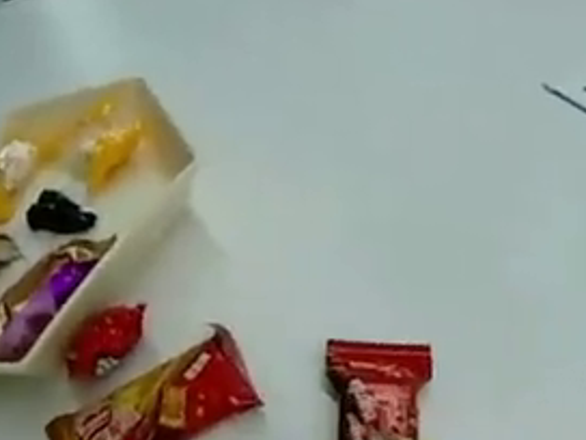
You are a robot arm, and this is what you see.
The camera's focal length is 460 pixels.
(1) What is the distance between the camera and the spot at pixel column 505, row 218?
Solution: ~20.1 centimetres.
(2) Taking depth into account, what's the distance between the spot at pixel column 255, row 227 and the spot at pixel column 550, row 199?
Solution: ~15.0 centimetres.
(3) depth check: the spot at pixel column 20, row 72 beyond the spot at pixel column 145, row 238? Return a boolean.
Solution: True
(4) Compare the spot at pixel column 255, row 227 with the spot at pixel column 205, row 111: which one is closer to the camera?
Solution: The spot at pixel column 255, row 227.
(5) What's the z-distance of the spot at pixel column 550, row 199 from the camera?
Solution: ~20.8 centimetres.
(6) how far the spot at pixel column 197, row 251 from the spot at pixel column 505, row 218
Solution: ~14.6 centimetres.
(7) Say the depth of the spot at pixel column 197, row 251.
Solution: ~20.7 centimetres.
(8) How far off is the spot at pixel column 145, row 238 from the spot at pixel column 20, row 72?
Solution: ~40.1 centimetres.
